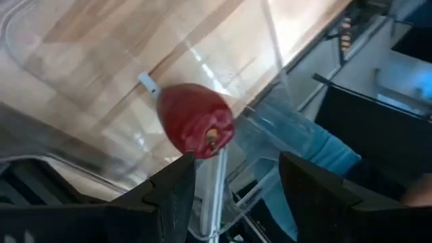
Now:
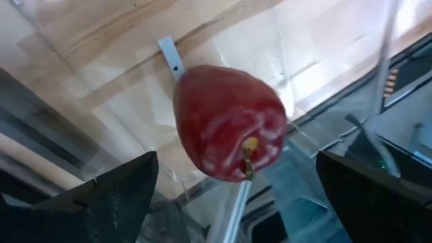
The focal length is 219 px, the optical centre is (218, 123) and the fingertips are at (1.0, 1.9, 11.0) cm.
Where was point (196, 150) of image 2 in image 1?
[181, 145]
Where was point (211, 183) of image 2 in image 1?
[199, 163]
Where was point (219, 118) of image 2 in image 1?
[189, 124]
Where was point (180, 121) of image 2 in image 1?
[167, 130]
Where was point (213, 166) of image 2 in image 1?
[193, 151]
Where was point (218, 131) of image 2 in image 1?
[190, 131]
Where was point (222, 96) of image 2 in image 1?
[188, 110]
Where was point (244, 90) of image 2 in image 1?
[201, 102]
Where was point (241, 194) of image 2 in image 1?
[221, 163]
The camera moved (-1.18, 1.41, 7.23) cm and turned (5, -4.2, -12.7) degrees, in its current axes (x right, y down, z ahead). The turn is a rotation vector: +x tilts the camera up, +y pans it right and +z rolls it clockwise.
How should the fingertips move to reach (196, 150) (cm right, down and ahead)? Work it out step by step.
Match in image 1: (181, 145)
Lens distortion: small
With the camera's turn undone = (181, 145) rotated by (-5, 4.2, 12.7) degrees = (191, 157)
Shift in y = 157 − 150 = 7 px, too small to triangulate
Depth ≈ 10.9 cm
Right of the camera = (x − centre x) × depth ÷ focal length = (196 − 218) × 10.9 ÷ 219 = -1.1 cm
Down from the camera = (y − centre y) × depth ÷ focal length = (150 − 123) × 10.9 ÷ 219 = 1.3 cm
Offset = (right, down, depth) − fingertips = (-1.1, 1.3, 10.9) − (1.0, 1.9, 11.0) = (-2.1, -0.6, -0.1) cm
Between the fingers? maybe
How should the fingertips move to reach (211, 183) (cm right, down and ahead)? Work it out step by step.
Match in image 1: (199, 163)
Lens distortion: small
With the camera's turn undone = (199, 163) rotated by (-5, 4.2, 12.7) degrees = (204, 179)
Shift in x = 204 − 211 = -7 px, too small to triangulate
Depth ≈ 25.5 cm
Right of the camera = (x − centre x) × depth ÷ focal length = (211 − 218) × 25.5 ÷ 219 = -0.8 cm
Down from the camera = (y − centre y) × depth ÷ focal length = (183 − 123) × 25.5 ÷ 219 = 7.0 cm
Offset = (right, down, depth) − fingertips = (-0.8, 7.0, 25.5) − (1.0, 1.9, 11.0) = (-1.8, 5.1, 14.5) cm
Between the fingers? no
